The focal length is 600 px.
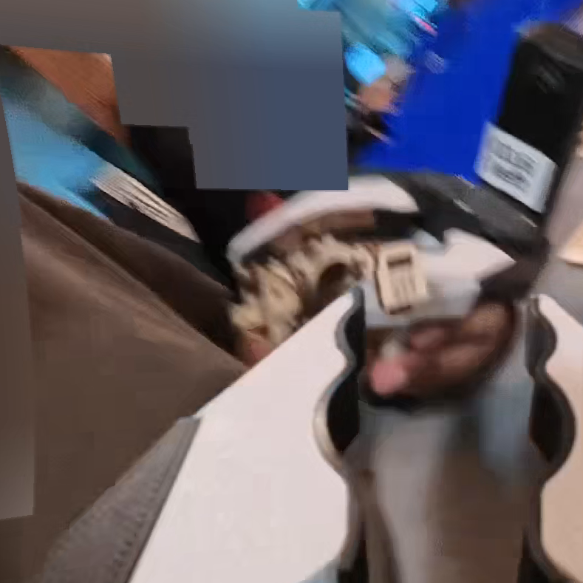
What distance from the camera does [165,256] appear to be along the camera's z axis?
0.444 meters

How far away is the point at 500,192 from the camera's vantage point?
30.3 cm

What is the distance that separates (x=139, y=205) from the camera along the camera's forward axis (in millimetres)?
1941

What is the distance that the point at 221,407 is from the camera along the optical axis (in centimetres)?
10.0
